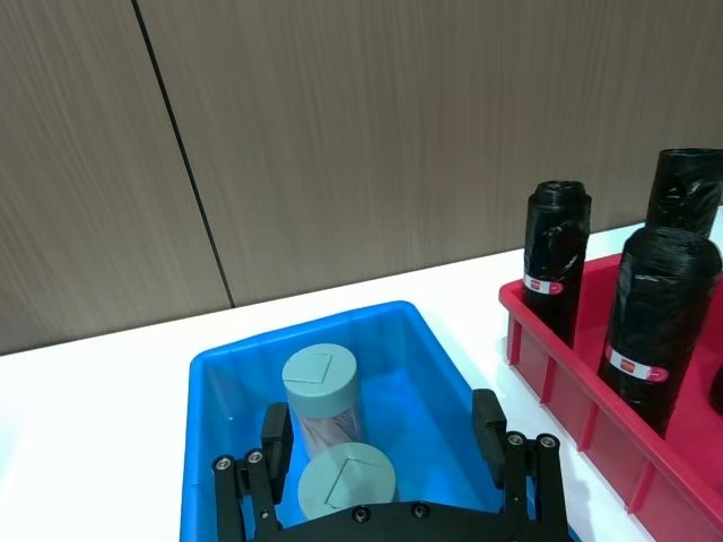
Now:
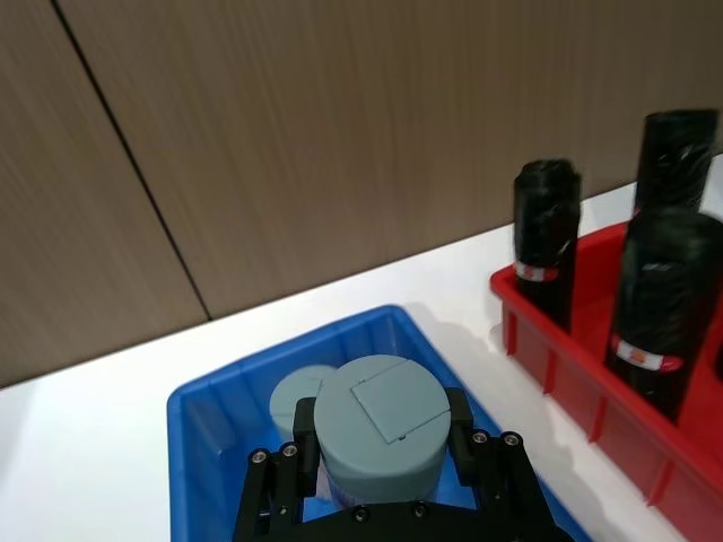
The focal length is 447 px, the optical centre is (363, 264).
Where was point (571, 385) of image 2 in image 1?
[566, 395]
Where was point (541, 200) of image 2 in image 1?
[552, 216]
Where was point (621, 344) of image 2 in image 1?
[614, 354]
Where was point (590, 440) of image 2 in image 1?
[579, 449]
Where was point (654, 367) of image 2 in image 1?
[642, 377]
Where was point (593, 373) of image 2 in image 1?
[586, 380]
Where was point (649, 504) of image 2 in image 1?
[629, 512]
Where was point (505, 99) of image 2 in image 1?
[532, 127]
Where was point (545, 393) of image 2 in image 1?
[541, 403]
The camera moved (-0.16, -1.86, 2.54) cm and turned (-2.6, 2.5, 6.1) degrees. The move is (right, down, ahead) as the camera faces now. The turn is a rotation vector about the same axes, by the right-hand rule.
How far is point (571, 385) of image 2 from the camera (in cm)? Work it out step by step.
Same point in image 1: (566, 395)
Lens distortion: small
Corrected for the turn = (566, 395) rotated by (2.6, -2.5, -6.1) degrees = (552, 351)
Disparity in y = 351 - 385 = -34 px
Pixels from centre = 351 - 264 = 87 px
Depth = (focal length * move down - pixels from centre * move ahead) / disparity = (447 * (-1.86) - 87 * 2.54) / (-34) = (-831.42 - 220.98) / (-34) = -1052.4 / (-34) = 31.0 cm
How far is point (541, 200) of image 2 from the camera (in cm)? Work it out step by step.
Same point in image 1: (552, 216)
Lens distortion: small
Corrected for the turn = (552, 216) rotated by (2.6, -2.5, -6.1) degrees = (524, 178)
Disparity in y = 178 - 200 = -22 px
Pixels from centre = 178 - 264 = -86 px
Depth = (focal length * move down - pixels from centre * move ahead) / disparity = (447 * (-1.86) - (-86) * 2.54) / (-22) = (-831.42 - (-218.44)) / (-22) = -612.98 / (-22) = 27.9 cm
